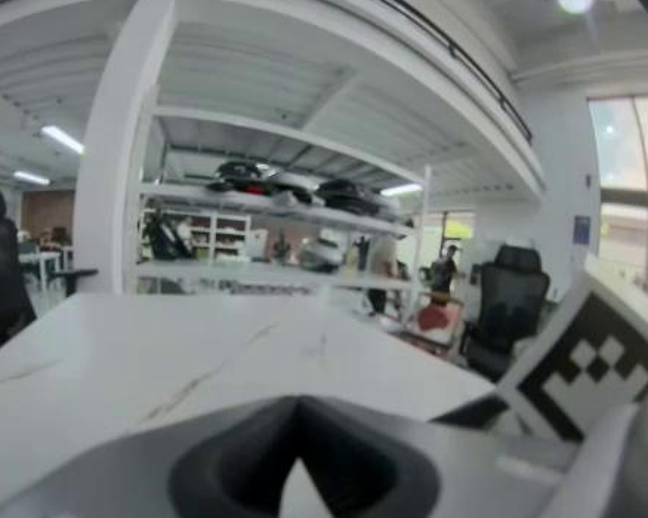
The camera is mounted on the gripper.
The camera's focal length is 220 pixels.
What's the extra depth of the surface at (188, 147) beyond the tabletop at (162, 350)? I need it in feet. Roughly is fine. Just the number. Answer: 4
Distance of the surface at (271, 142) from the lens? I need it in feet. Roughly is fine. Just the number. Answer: 4
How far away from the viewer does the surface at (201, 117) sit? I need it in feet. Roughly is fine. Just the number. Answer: 3
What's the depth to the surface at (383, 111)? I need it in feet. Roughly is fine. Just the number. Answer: 8
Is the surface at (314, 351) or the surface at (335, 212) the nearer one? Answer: surface at (314, 351)
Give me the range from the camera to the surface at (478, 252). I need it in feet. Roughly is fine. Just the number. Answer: 13
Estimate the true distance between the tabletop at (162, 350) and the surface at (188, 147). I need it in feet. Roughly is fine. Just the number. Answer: 5
